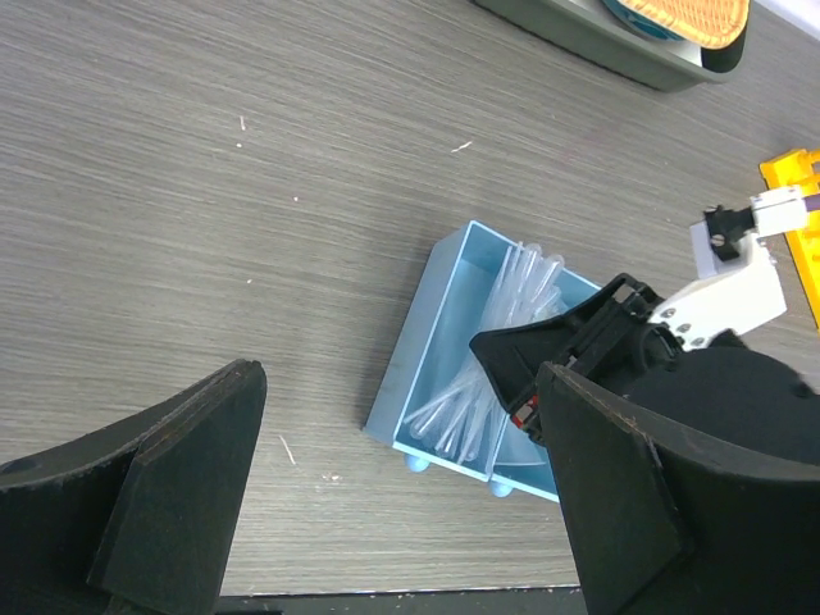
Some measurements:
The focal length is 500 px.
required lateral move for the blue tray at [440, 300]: Right
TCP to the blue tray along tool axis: 6 inches
